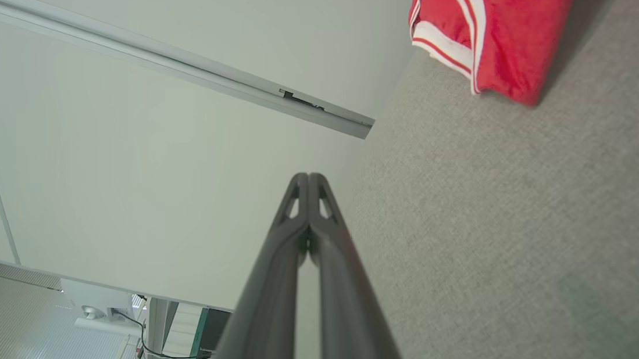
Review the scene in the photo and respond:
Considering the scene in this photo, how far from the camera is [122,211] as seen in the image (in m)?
0.929

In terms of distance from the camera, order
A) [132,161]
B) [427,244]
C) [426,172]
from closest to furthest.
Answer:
[427,244] → [426,172] → [132,161]

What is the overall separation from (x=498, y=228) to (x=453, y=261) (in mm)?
41

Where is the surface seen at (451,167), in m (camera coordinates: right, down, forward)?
(0.105, -0.010, 0.229)

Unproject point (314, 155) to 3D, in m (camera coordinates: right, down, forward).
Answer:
(-0.017, -0.069, 0.805)

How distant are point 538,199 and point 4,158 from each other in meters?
1.239

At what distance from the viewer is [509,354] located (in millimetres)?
156

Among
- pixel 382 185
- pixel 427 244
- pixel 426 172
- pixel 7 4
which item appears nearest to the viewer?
pixel 427 244

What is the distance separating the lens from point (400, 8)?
1.892 ft

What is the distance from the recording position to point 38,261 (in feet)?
3.613

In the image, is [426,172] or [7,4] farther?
[7,4]

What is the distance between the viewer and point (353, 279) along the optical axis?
0.064 m

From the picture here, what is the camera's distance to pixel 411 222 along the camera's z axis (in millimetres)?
257

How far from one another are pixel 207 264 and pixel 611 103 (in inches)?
47.61

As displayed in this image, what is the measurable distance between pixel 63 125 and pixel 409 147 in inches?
35.47

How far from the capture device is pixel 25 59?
24.20 inches

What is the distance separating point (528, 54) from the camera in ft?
0.529

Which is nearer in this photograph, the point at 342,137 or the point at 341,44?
the point at 341,44

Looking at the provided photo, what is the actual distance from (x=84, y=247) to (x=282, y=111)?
0.958 metres

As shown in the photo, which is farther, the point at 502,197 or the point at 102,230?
the point at 102,230

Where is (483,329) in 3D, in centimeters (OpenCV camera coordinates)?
(9.7, 8.9, 17.3)

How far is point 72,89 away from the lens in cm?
66.5

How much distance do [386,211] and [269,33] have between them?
494 mm
